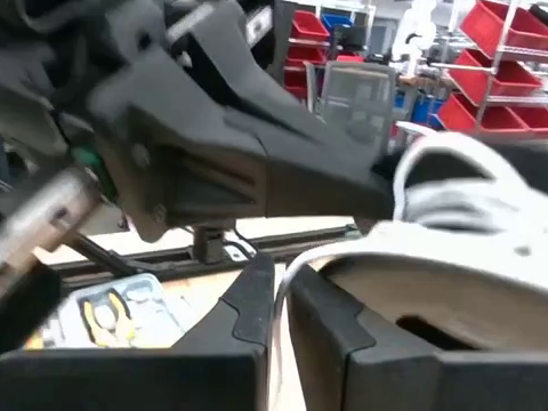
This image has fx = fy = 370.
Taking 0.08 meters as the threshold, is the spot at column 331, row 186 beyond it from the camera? Yes.
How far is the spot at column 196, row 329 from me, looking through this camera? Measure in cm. About 6.3 centimeters from the camera.
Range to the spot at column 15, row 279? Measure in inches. It's about 3.8 inches away.
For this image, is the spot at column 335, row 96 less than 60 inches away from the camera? No.
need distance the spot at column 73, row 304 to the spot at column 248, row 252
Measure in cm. My estimate is 28.6 centimeters.
